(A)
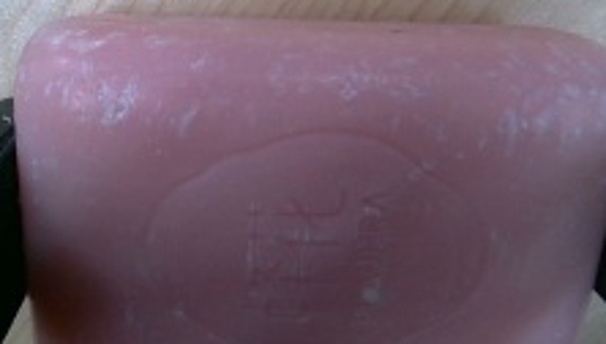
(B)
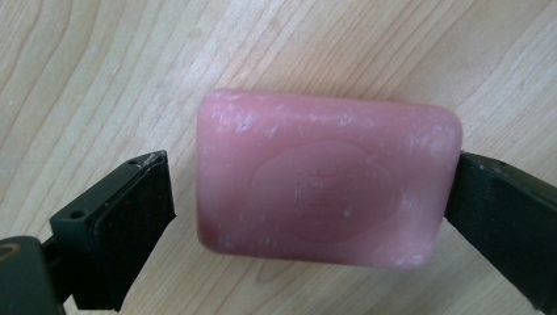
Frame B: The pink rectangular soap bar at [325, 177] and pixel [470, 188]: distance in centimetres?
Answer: 4.1
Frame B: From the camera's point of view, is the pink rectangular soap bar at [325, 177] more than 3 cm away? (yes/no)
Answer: Yes
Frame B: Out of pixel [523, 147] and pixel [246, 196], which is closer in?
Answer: pixel [246, 196]
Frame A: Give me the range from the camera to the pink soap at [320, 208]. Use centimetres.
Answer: 7.2
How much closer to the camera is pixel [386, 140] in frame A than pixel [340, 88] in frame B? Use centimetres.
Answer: 3.4
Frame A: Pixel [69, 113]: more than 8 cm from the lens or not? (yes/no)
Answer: No
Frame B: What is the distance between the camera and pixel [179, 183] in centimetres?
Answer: 11.6
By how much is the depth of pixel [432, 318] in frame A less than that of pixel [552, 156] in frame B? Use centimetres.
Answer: 2.6
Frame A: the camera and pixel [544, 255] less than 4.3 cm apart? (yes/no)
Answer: No
